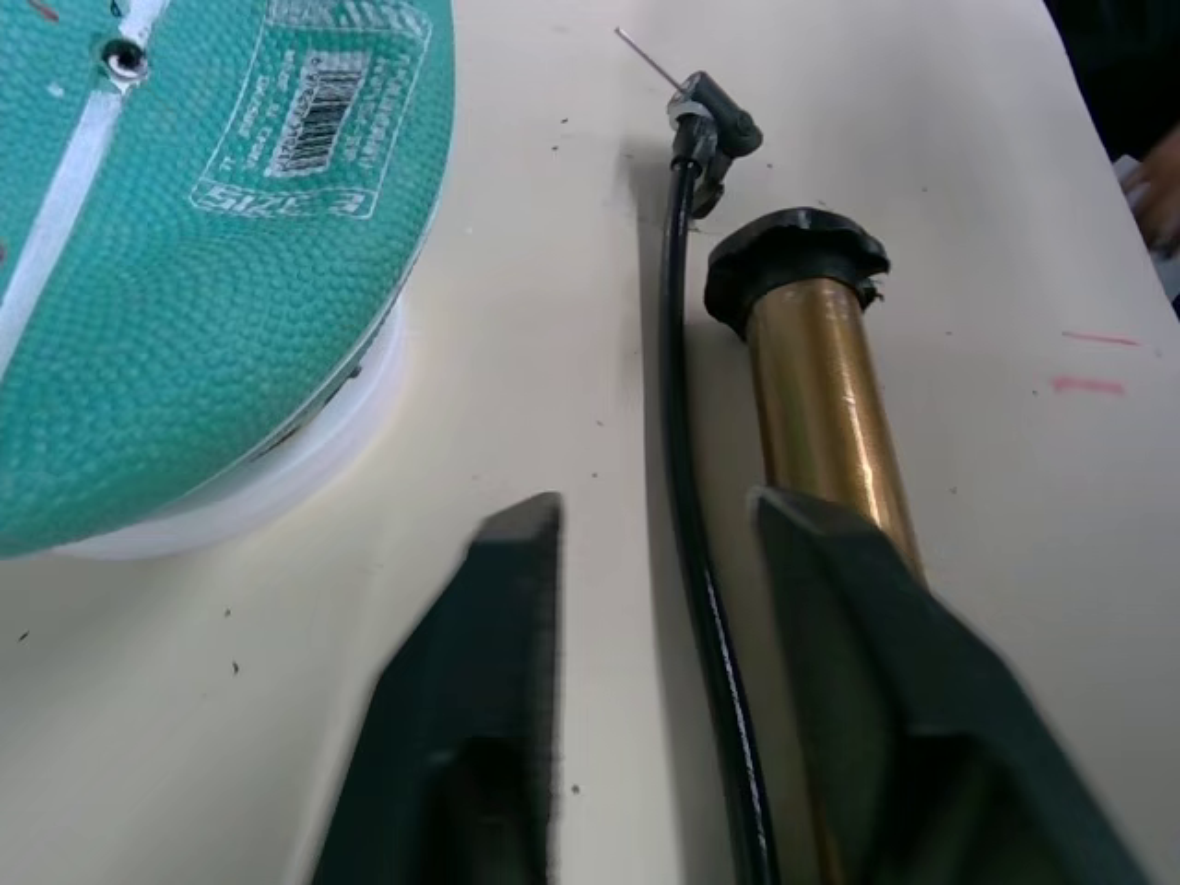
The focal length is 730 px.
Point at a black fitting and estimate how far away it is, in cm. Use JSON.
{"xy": [788, 247], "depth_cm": 17.3}
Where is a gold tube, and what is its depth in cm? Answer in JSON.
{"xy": [821, 415], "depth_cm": 15.3}
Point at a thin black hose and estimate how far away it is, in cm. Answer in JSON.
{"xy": [751, 837], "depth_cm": 12.6}
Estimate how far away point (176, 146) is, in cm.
11.1
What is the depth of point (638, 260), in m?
0.21
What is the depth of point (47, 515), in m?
0.09
